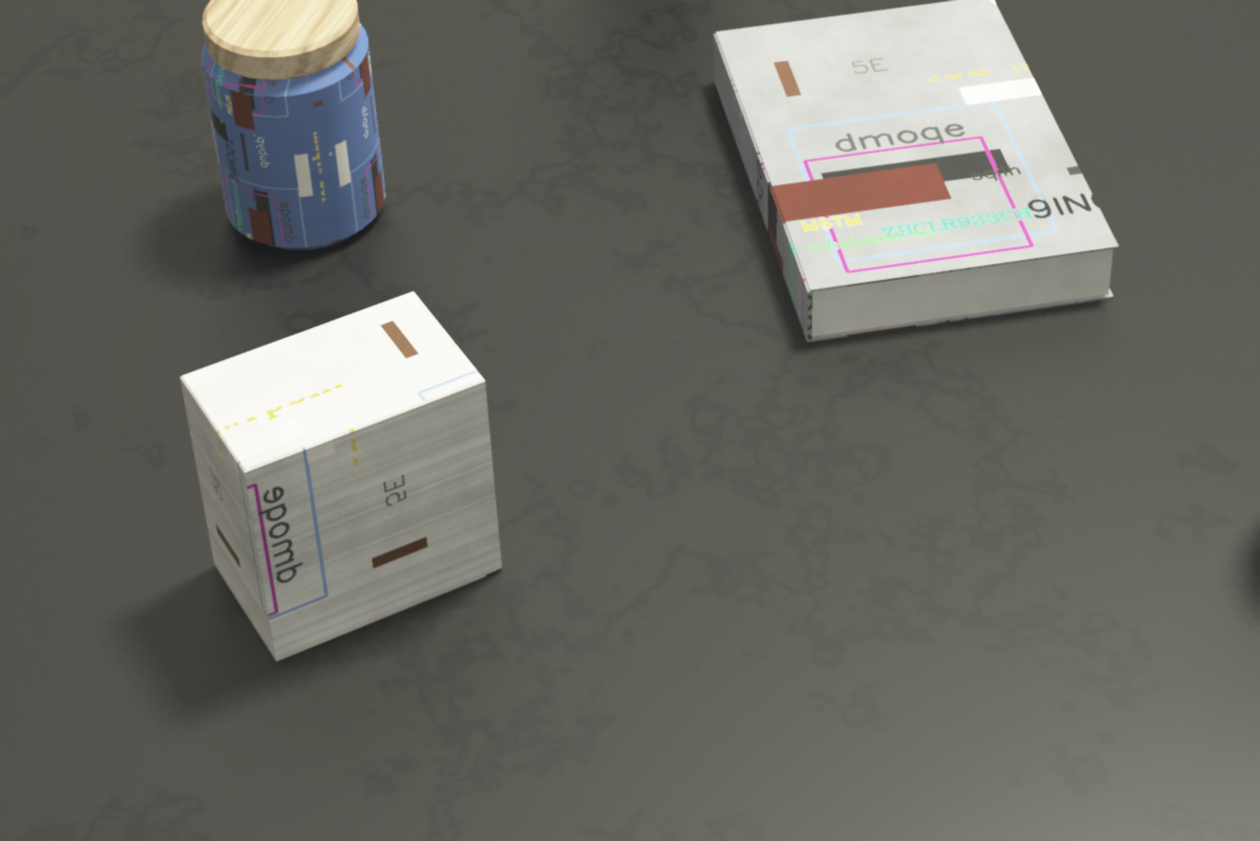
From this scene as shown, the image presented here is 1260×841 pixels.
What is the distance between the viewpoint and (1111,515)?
1.103 metres

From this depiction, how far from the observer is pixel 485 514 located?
1.068m

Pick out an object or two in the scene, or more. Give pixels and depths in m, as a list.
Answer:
- box [345,473]: 1.018 m
- jar [293,119]: 1.192 m

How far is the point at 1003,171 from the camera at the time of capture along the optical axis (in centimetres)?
122.5

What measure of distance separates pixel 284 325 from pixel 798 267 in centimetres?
22.2

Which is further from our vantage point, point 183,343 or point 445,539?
point 183,343

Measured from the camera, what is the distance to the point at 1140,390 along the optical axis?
3.797ft

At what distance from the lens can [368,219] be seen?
4.093 feet

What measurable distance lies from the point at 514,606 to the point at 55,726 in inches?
6.97

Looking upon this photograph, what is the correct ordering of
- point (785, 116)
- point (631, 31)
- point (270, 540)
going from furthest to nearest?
point (631, 31) > point (785, 116) > point (270, 540)

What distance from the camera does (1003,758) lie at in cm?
101.1

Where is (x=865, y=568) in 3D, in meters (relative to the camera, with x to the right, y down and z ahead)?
(0.091, 0.057, 1.085)

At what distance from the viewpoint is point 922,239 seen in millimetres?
1191

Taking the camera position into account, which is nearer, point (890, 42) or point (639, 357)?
point (639, 357)

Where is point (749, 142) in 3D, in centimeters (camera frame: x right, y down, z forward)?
(5.3, -12.4, 125.8)

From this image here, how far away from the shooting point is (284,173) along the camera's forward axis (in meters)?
1.211

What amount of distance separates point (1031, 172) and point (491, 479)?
309mm

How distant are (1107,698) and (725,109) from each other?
1.294 ft
